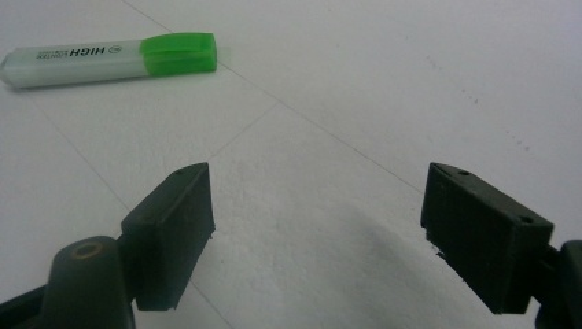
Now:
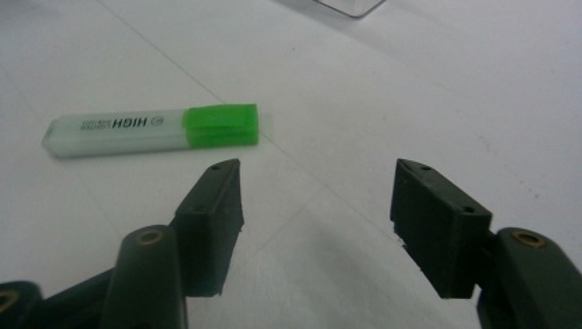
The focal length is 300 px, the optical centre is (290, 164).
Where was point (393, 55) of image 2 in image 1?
out of view
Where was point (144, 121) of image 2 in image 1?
[102, 50]
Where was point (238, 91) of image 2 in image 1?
[197, 29]
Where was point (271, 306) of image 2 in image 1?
[226, 201]
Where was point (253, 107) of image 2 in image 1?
[209, 35]
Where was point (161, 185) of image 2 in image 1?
[121, 109]
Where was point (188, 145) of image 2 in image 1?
[148, 74]
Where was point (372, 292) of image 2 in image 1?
[324, 185]
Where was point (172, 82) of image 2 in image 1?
[132, 25]
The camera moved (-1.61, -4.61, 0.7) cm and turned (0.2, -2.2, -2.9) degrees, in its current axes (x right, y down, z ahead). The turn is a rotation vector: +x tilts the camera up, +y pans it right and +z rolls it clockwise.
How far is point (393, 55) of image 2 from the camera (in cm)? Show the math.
Same point in image 1: out of view, so can't triangulate
Depth ~ 21.7 cm
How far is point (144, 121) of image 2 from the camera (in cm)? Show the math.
Same point in image 1: (102, 50)
Lens distortion: small
Corrected for the turn = (102, 50) rotated by (-0.2, 2.2, 2.9) degrees = (124, 45)
Shift in y = 45 - 121 = -76 px
Pixels from centre = 45 - 164 = -119 px
Depth = (focal length * move down - pixels from centre * move ahead) / shift = (300 * (-4.61) - (-119) * 0.7) / (-76) = (-1383 - (-83.3)) / (-76) = -1299.7 / (-76) = 17.1 cm
